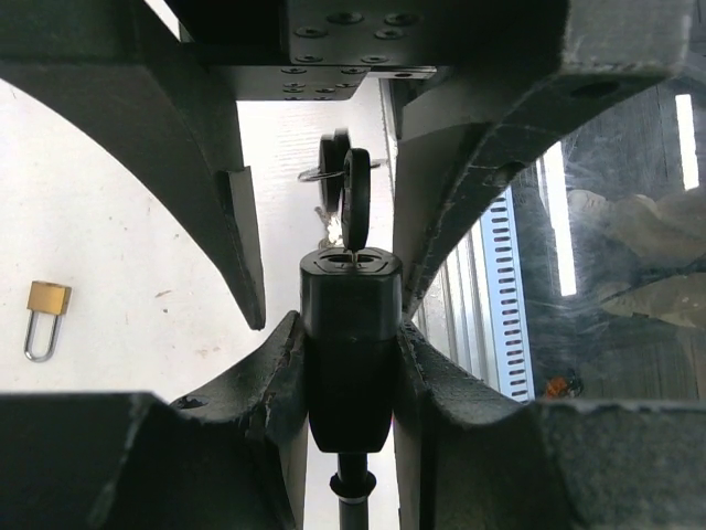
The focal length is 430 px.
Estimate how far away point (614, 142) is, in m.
0.472
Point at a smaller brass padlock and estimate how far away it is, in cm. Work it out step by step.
Pixel: (47, 297)
Endpoints: (35, 362), (52, 284)
Apparent size = √((52 − 35)² + (362 − 284)²) = 80 px
Actual size ≈ 7.6 cm
Distance = focal length × actual size / apparent size = 430 × 7.6 / 80 = 40.9 cm
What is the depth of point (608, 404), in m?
0.033
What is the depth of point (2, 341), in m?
0.394
